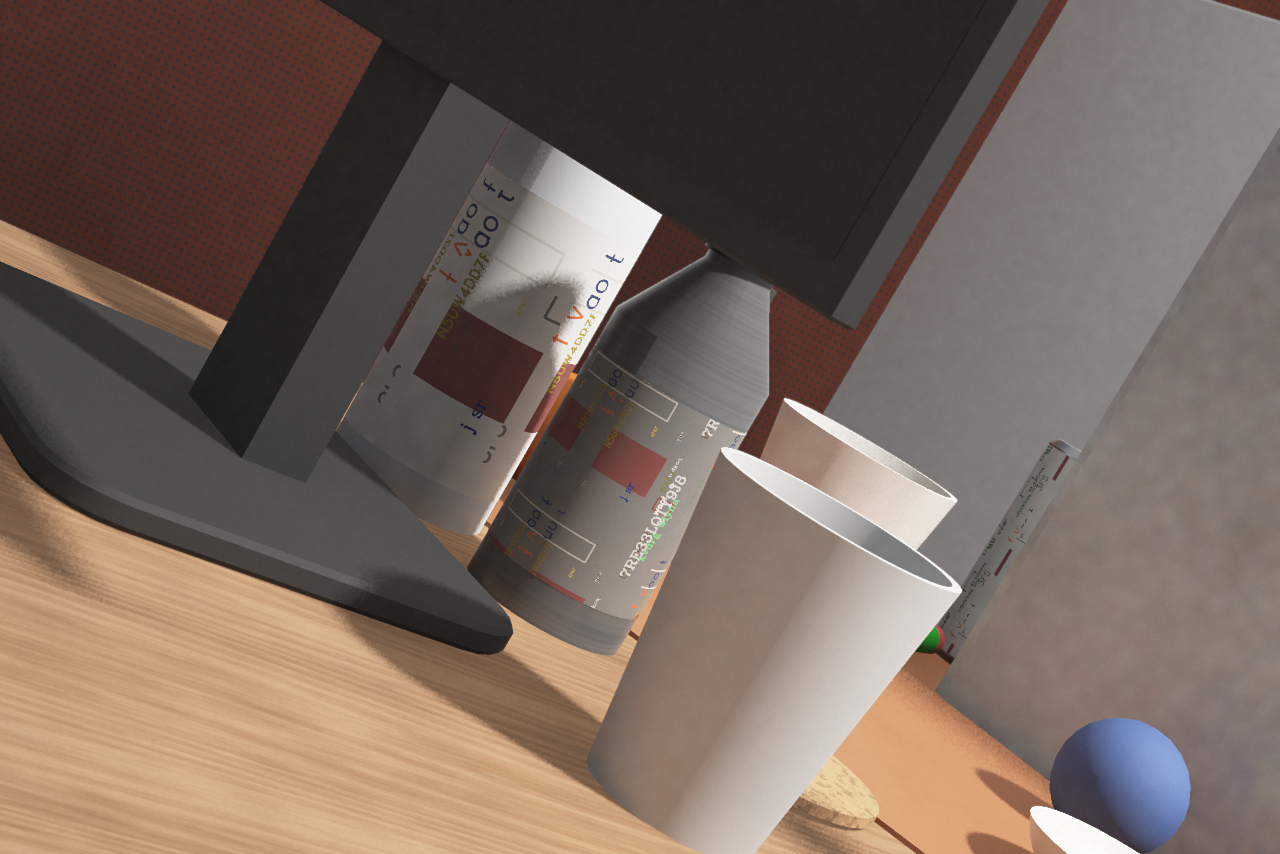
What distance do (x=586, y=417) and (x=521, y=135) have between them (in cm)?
11.8

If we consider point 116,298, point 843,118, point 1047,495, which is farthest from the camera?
point 1047,495

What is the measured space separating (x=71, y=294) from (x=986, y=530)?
1.502 m

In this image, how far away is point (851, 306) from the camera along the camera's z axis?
18.19 inches

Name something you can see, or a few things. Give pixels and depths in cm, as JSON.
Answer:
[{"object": "ball", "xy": [1122, 782], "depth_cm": 82.5}]

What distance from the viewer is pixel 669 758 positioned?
56.4 cm

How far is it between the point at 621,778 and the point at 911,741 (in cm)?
31.5

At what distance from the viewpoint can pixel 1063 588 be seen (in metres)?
0.973

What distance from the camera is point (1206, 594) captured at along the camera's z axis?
0.924 meters

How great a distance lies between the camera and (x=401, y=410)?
0.759 metres

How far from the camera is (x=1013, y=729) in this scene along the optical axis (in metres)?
0.969

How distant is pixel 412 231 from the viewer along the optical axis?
65.6cm

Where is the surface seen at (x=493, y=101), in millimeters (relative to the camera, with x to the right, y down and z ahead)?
(-43, -95, 600)

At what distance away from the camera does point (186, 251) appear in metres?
3.604

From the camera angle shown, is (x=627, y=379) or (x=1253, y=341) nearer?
(x=627, y=379)

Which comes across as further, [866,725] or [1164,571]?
[1164,571]

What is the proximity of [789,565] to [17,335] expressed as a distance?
0.265 m

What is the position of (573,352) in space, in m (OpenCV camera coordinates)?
(-0.025, -0.028, 0.771)
